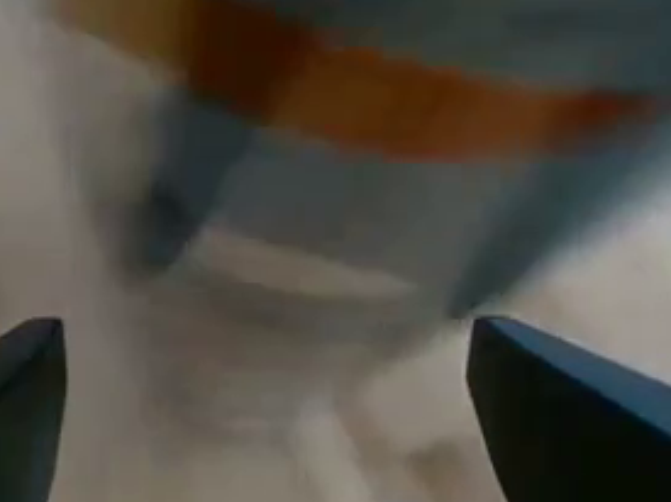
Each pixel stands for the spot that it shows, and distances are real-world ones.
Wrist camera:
The estimated distance from point (35,291) to point (1,201) is 0.02 meters.
The camera is separated from point (389,269) by 0.18 meters.
From where the picture was taken, point (201,296) is about 0.17 meters away.
From the look of it, point (35,291) is 0.16 meters from the camera.
The distance from point (201,296) to point (389,269) is 0.04 meters.
In camera coordinates, point (1,201) has a depth of 0.17 meters.
The depth at point (20,188) is 0.17 meters.
